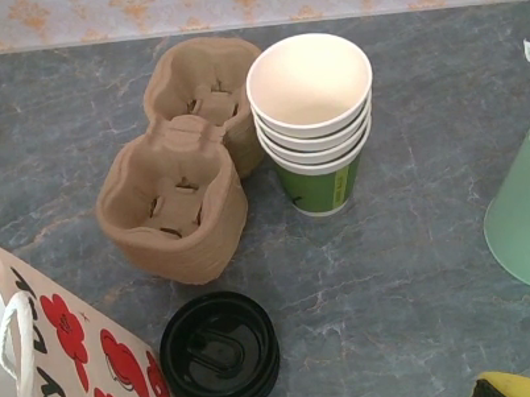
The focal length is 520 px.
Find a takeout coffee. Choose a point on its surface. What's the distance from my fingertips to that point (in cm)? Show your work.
Where the fingertips would meet: at (226, 395), depth ≈ 9.3 cm
Takeout coffee: at (219, 352), depth ≈ 41.0 cm
Forward = object depth - fingertip depth = 41.0 - 9.3 = 31.7 cm
Right of the fingertips ≈ -0.4 cm
Down from the fingertips ≈ 8.5 cm
Straight-line distance = √(forward² + right² + down²) = √(31.7² + (-0.4)² + 8.5²) = 32.8 cm
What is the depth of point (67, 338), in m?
0.257
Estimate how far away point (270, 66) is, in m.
0.383
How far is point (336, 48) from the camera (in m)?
0.377
